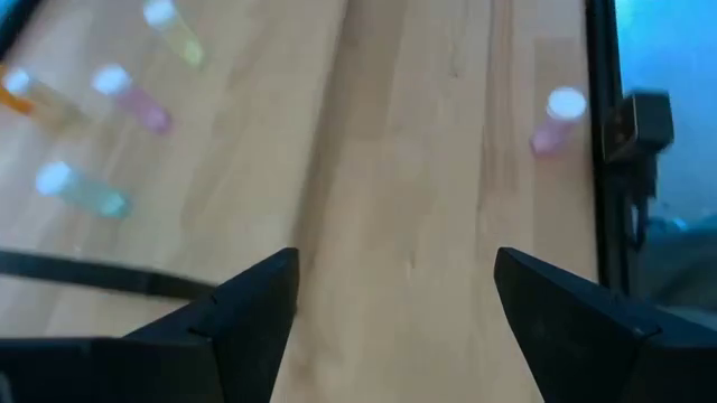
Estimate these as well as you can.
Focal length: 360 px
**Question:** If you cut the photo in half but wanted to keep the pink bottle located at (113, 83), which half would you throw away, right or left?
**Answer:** right

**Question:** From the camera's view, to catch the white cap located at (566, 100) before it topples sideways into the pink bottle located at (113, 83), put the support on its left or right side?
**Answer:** left

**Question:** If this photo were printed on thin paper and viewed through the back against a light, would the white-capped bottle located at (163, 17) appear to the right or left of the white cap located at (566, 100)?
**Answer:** right

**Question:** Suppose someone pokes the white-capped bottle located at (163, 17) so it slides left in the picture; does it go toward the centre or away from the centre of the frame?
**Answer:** away from the centre

